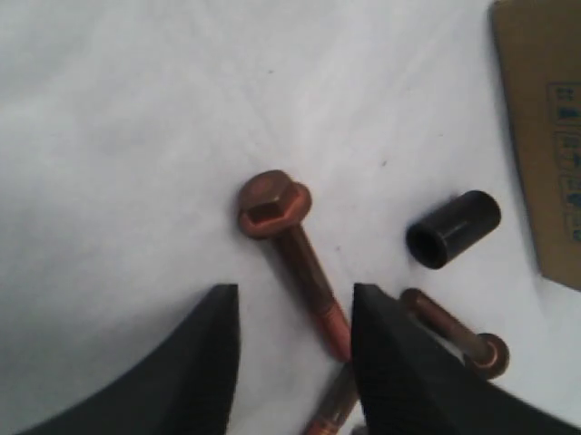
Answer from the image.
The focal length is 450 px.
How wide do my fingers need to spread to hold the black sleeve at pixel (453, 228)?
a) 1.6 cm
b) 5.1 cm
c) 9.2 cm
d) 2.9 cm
a) 1.6 cm
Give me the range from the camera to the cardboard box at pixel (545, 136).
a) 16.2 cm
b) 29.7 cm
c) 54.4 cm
a) 16.2 cm
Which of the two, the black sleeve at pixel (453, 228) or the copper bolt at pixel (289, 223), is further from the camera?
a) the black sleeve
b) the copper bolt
a) the black sleeve
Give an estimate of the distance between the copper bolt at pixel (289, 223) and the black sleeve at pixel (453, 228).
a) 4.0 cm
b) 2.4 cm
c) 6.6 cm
c) 6.6 cm
